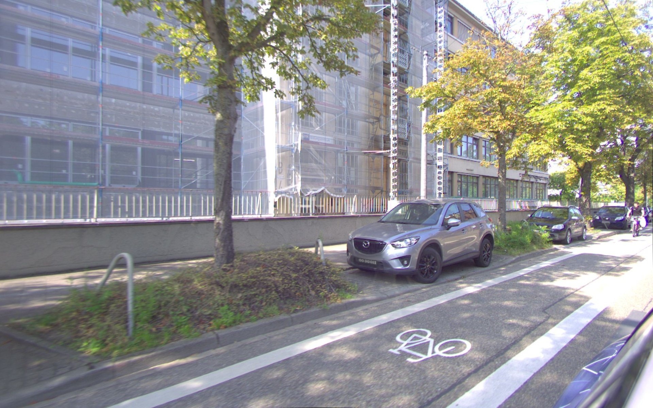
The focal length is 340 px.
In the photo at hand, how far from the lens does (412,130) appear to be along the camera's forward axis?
865 inches

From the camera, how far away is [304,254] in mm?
9148

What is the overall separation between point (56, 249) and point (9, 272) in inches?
30.8

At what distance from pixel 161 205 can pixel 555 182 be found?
75.8 meters

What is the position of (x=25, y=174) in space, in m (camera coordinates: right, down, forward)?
(-10.57, -0.88, 12.04)

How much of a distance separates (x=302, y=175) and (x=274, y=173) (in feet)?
5.86

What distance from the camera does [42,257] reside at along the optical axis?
21.7 feet

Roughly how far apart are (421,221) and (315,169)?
11568mm

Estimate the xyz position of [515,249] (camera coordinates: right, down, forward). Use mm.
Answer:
(5701, 1395, 9976)

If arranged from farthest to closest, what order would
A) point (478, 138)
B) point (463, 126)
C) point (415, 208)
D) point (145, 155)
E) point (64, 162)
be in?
point (478, 138) > point (145, 155) > point (64, 162) > point (463, 126) > point (415, 208)

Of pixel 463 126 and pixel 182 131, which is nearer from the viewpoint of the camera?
pixel 463 126

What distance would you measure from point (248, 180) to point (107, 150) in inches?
236

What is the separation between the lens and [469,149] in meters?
37.5

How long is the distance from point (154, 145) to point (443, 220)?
13158 millimetres

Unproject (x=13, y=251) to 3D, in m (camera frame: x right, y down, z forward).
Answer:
(-5.78, 0.93, 6.32)

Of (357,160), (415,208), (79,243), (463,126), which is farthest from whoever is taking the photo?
(357,160)

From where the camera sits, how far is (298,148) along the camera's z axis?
623 inches

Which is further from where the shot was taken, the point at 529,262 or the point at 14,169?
the point at 14,169

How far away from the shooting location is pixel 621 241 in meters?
13.3

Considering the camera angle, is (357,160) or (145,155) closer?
(145,155)

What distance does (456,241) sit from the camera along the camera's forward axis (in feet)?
24.1

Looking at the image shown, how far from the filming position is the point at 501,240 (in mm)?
10315

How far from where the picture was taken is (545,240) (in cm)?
1157
